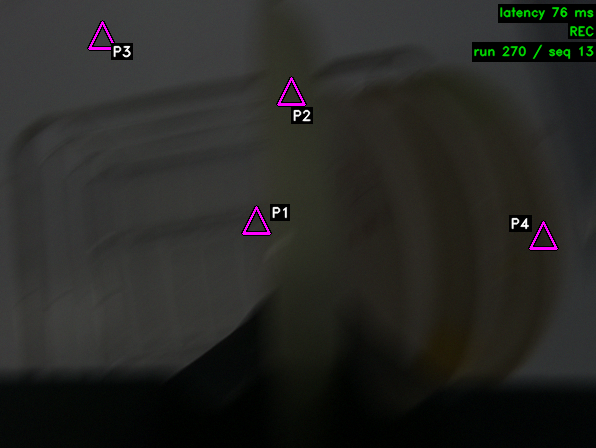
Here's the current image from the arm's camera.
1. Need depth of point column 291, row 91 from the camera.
Approx. 11.0 cm.
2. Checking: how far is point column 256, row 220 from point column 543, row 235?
Approx. 26.4 cm.
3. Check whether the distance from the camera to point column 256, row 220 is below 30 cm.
No.
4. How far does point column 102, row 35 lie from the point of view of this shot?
Approx. 48.5 cm.
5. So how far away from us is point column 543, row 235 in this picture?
Approx. 22.6 cm.
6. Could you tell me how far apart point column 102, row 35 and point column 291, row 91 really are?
Approx. 45.2 cm.
